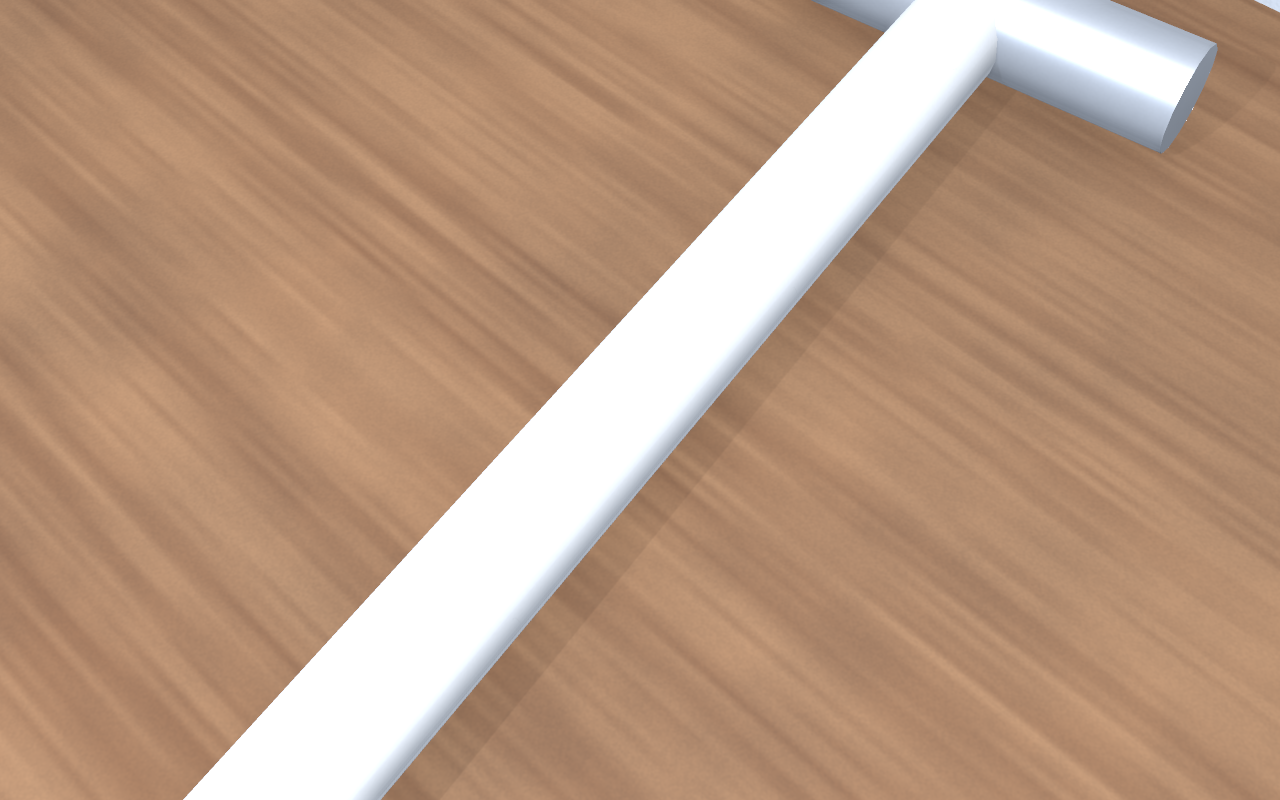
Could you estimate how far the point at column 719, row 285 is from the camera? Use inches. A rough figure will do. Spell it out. Twelve inches.
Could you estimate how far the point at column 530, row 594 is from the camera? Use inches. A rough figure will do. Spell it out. Eleven inches.
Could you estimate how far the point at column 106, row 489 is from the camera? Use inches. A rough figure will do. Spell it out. Twelve inches.
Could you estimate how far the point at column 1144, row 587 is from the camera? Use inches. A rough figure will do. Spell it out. Twelve inches.
